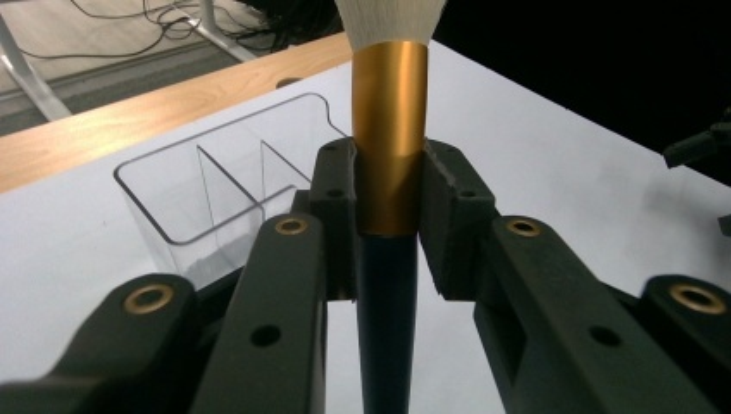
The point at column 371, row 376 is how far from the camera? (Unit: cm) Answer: 12.4
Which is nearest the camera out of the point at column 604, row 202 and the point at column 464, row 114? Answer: point at column 604, row 202
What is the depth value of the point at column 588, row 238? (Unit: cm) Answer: 33.9
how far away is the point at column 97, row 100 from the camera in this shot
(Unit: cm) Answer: 135.8
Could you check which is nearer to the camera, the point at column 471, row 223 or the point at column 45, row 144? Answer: point at column 471, row 223
